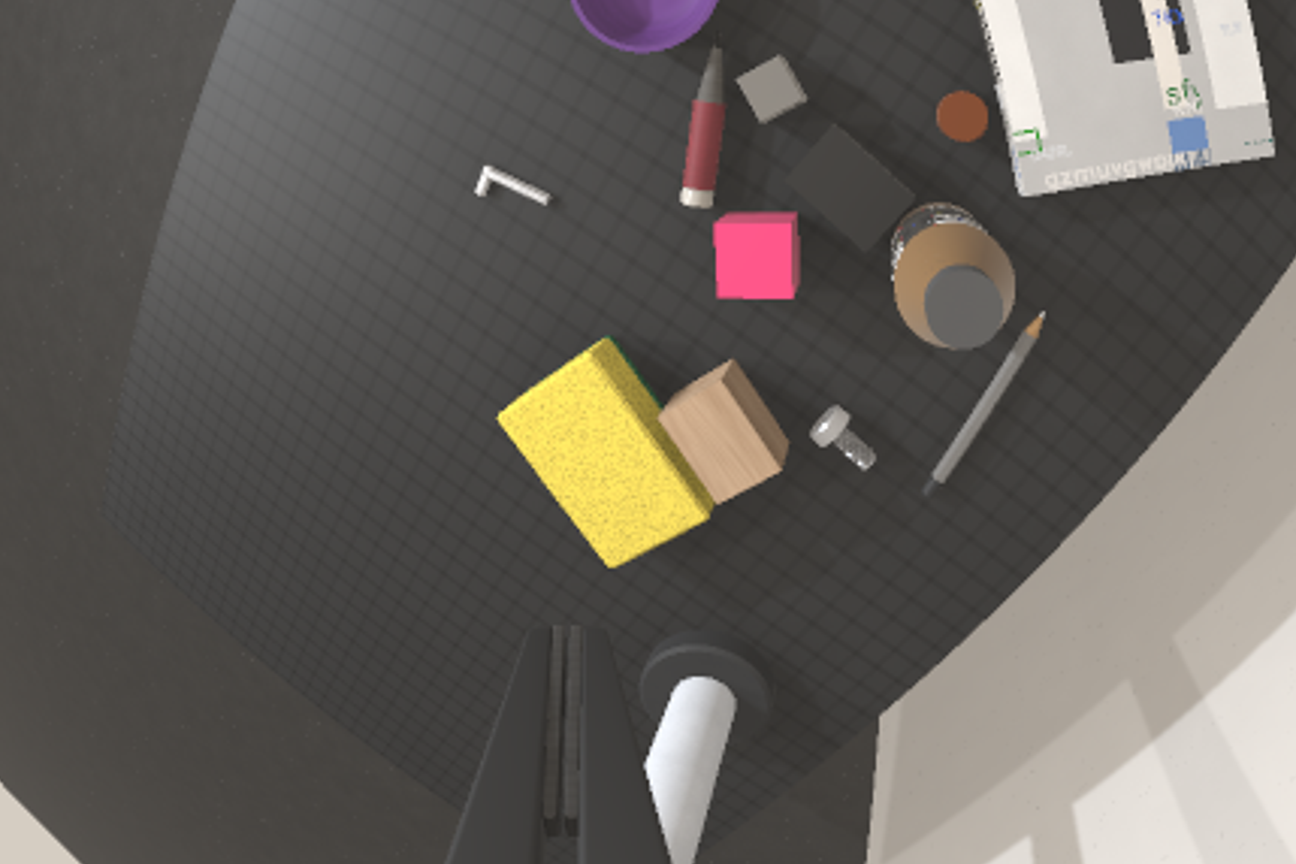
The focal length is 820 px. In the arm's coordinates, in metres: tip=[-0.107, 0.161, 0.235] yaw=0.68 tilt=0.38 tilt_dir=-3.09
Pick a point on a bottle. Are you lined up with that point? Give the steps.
Bottle: pixel (959, 288)
Where the gripper would land: (778, 278)
Offset right in the image ≈ 0.078 m
Offset up in the image ≈ 0.020 m
Image right, in the arm's axes = (cos(yaw), sin(yaw)) = (cos(0.68), sin(0.68)) = (0.778, 0.629)
Image up, in the arm's axes = (-sin(yaw), cos(yaw)) = (-0.629, 0.778)
Move = offset right · image right + offset up · image up = 0.078 · (0.778, 0.629) + 0.020 · (-0.629, 0.778) = (0.048, 0.065) m
Target = tip + move = (-0.107, 0.161) + (0.048, 0.065) = (-0.059, 0.226) m
Distance to move = √(0.048² + 0.065²) = 0.081 m
Lined up (within 0.02 m)? 0.081 ≥ 0.02, so no
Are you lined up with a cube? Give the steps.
Cube: pixel (756, 258)
Where the gripper would land: (778, 278)
Offset right in the image ≈ -0.011 m
Offset up in the image ≈ 0.010 m
Image right, in the arm's axes = (cos(yaw), sin(yaw)) = (cos(0.68), sin(0.68)) = (0.778, 0.629)
Image up, in the arm's axes = (-sin(yaw), cos(yaw)) = (-0.629, 0.778)
Move = offset right · image right + offset up · image up = -0.011 · (0.778, 0.629) + 0.010 · (-0.629, 0.778) = (-0.015, 0.001) m
Target = tip + move = (-0.107, 0.161) + (-0.015, 0.001) = (-0.122, 0.162) m
Distance to move = √((-0.015)² + 0.001²) = 0.015 m
Lined up (within 0.02 m)? 0.015 < 0.02, so yes
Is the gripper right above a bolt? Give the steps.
Bolt: pixel (841, 436)
Where the gripper would land: (778, 278)
Offset right in the image ≈ 0.036 m
Offset up in the image ≈ -0.088 m
Image right, in the arm's axes = (cos(yaw), sin(yaw)) = (cos(0.68), sin(0.68)) = (0.778, 0.629)
Image up, in the arm's axes = (-sin(yaw), cos(yaw)) = (-0.629, 0.778)
Move = offset right · image right + offset up · image up = 0.036 · (0.778, 0.629) + (-0.088) · (-0.629, 0.778) = (0.083, -0.046) m
Target = tip + move = (-0.107, 0.161) + (0.083, -0.046) = (-0.024, 0.115) m
Distance to move = √(0.083² + (-0.046)²) = 0.095 m
Lined up (within 0.02 m)? 0.095 ≥ 0.02, so no
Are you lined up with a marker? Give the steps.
Marker: pixel (705, 134)
Where the gripper would land: (778, 278)
Offset right in the image ≈ -0.040 m
Offset up in the image ≈ 0.068 m
Image right, in the arm's axes = (cos(yaw), sin(yaw)) = (cos(0.68), sin(0.68)) = (0.778, 0.629)
Image up, in the arm's axes = (-sin(yaw), cos(yaw)) = (-0.629, 0.778)
Move = offset right · image right + offset up · image up = -0.040 · (0.778, 0.629) + 0.068 · (-0.629, 0.778) = (-0.074, 0.028) m
Target = tip + move = (-0.107, 0.161) + (-0.074, 0.028) = (-0.181, 0.189) m
Distance to move = √((-0.074)² + 0.028²) = 0.079 m
Lined up (within 0.02 m)? 0.079 ≥ 0.02, so no
